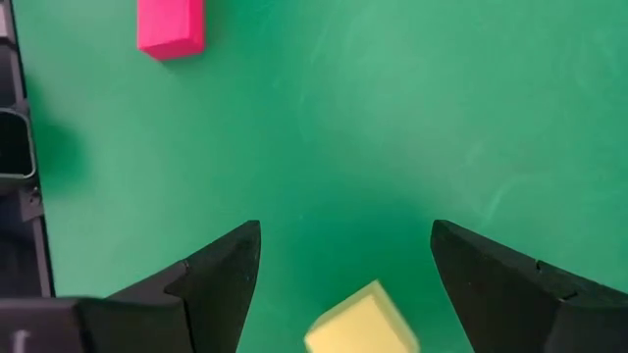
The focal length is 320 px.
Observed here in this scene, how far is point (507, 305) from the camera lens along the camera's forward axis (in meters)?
0.07

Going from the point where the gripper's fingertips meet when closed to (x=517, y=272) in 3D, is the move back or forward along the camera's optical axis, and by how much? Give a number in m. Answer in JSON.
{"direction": "back", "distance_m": 0.042}

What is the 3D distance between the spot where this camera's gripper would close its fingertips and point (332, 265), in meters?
0.04

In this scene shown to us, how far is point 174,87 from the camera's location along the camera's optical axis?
167 mm

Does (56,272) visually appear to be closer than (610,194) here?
No

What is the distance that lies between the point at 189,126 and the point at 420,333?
0.471 feet

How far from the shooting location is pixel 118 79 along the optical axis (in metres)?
0.18

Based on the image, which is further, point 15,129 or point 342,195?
point 15,129

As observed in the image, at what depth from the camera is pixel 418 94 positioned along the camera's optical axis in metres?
0.14

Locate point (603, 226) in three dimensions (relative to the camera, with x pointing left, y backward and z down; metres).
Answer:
(-0.106, -0.115, 0.017)

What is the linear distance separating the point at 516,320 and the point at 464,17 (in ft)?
0.40

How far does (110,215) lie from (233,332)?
0.13m

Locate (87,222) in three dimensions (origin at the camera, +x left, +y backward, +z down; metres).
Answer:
(0.124, -0.172, 0.024)

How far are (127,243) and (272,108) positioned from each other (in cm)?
10.4

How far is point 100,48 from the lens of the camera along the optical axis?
0.18 m

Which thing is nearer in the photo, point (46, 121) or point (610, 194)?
point (610, 194)

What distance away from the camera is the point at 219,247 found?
3.21 inches

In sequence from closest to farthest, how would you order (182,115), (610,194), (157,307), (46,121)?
(157,307) → (610,194) → (182,115) → (46,121)

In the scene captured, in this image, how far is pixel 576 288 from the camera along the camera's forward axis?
0.199 ft

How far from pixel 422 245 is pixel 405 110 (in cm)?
5.7

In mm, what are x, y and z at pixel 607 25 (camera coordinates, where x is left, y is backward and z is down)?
(-112, -121, -59)

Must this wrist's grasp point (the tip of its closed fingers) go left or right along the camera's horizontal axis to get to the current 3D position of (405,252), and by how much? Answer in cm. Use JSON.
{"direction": "right", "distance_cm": 2.7}

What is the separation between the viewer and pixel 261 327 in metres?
0.14

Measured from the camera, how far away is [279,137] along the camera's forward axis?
0.15 metres

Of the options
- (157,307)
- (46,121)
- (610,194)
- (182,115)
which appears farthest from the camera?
(46,121)

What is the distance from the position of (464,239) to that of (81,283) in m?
0.19

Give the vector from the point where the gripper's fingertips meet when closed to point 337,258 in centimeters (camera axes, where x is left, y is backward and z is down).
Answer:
(0.1, -2.9, 1.6)
